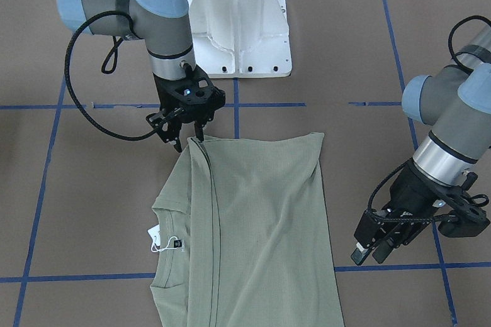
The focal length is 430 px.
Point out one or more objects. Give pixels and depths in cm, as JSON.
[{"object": "olive green long-sleeve shirt", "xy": [245, 287], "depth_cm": 80.8}, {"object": "white shirt neck tag", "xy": [154, 233], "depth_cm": 85.4}]
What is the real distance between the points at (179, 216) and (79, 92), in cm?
40.2
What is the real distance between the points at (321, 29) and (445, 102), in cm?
55.6
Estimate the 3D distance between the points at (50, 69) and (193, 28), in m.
0.35
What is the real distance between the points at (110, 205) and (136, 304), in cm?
21.2
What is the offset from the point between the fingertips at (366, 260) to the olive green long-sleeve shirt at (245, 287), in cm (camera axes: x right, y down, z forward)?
-20.2, 6.0, 9.6
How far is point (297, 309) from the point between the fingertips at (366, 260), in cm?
16.9
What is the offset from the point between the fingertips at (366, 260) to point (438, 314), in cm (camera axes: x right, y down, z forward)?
15.9, 11.4, 10.4
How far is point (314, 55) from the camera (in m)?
1.07
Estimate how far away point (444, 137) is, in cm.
56.6
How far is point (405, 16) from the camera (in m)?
1.14
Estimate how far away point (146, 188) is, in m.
0.90
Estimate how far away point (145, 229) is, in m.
0.86
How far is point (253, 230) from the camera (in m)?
0.87
